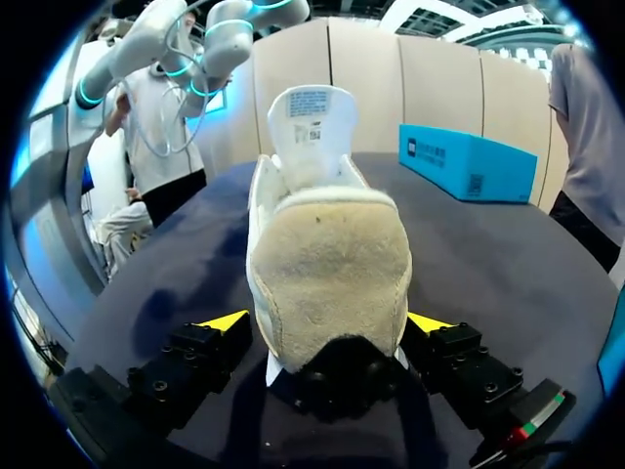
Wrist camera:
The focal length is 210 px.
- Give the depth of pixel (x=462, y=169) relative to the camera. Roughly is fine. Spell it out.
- thirty-three centimetres
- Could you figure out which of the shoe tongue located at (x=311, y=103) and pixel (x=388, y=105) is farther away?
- pixel (x=388, y=105)
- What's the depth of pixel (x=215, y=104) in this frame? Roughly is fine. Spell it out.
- one hundred forty-one centimetres
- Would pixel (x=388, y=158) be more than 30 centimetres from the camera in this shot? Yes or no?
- yes
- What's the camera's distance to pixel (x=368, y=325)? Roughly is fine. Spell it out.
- six centimetres
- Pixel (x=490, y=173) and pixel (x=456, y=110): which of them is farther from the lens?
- pixel (x=456, y=110)
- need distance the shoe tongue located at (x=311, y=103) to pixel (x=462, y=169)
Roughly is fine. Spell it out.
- thirty-five centimetres
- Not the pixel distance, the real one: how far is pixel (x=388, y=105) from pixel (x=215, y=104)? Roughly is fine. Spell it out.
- one hundred fifty-eight centimetres
